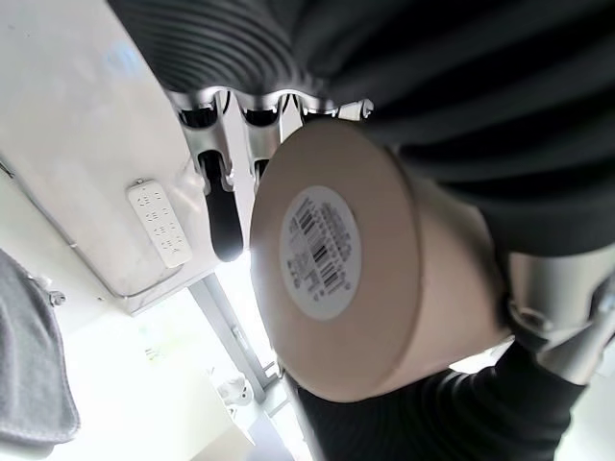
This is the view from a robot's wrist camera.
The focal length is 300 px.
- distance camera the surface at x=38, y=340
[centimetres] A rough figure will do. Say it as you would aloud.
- Twenty-eight centimetres
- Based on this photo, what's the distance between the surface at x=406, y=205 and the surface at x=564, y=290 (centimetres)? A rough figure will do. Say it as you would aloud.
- Four centimetres
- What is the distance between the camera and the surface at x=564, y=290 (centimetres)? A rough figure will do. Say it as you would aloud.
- Six centimetres
